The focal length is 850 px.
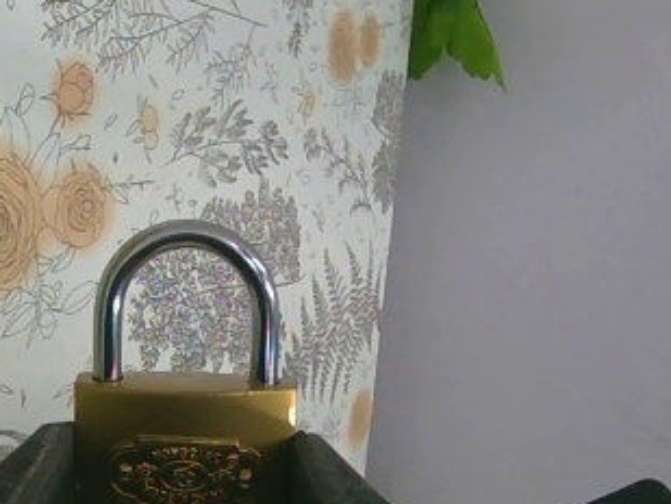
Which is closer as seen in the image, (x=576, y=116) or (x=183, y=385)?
(x=183, y=385)

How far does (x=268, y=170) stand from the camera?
419mm

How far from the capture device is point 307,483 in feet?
0.390

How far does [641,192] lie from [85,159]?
393 mm

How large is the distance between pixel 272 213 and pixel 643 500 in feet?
0.839

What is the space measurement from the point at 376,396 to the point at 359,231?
0.482 feet

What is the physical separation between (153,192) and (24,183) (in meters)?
0.072

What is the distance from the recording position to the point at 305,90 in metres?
0.449

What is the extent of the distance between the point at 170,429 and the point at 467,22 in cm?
48.9

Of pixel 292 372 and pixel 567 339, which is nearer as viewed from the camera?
pixel 292 372

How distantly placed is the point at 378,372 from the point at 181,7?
352mm

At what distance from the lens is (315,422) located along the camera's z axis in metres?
0.504

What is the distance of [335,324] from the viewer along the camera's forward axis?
0.517 m

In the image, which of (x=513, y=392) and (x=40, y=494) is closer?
(x=40, y=494)

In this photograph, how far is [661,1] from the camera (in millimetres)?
574

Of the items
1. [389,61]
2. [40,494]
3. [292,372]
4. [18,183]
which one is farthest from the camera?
[389,61]

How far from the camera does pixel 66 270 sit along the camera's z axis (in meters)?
0.284

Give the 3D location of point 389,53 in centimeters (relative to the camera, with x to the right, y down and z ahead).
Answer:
(3.1, -12.2, 56.1)

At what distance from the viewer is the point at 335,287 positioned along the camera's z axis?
20.16 inches

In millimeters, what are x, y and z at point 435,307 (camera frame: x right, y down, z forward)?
(68, 40, 614)

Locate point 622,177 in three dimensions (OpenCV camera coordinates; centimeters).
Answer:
(17.6, -4.5, 57.7)

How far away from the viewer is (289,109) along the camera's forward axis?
0.437 metres

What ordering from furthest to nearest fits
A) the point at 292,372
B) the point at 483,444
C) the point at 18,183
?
the point at 483,444
the point at 292,372
the point at 18,183
